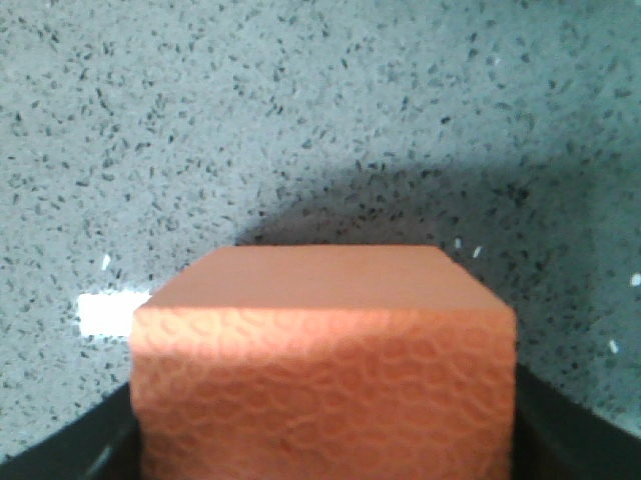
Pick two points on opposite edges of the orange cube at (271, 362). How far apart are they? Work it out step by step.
Real size ≈ 5.8 cm
Edge pixels: (132, 362), (516, 362)
Apparent size = 516 - 132 = 384 px
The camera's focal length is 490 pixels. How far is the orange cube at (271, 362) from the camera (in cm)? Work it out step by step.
Depth = focal length · real size / apparent size = 490 · 5.8 / 384 = 7.4 cm
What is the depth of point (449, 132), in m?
0.131
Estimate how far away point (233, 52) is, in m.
0.133
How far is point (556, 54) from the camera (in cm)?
12.6
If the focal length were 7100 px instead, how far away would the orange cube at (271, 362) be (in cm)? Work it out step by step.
Depth = focal length · real size / apparent size = 7100 · 5.8 / 384 = 107.2 cm
